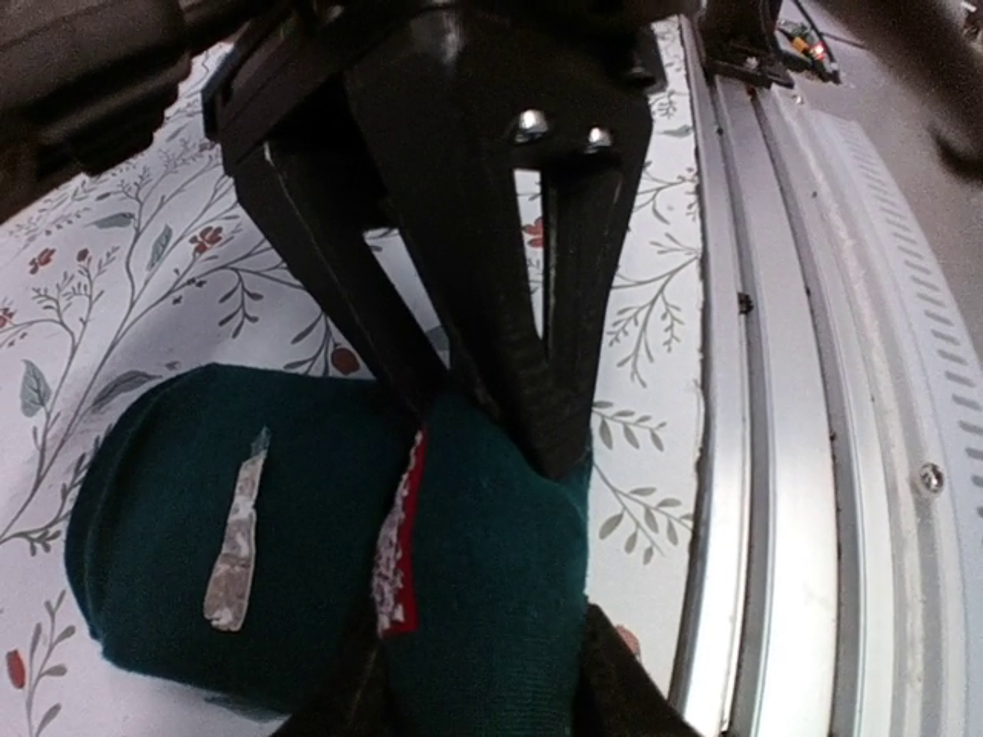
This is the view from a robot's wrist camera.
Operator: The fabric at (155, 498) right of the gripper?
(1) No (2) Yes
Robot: 1
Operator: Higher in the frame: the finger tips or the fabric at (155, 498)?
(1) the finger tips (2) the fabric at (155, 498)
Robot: 2
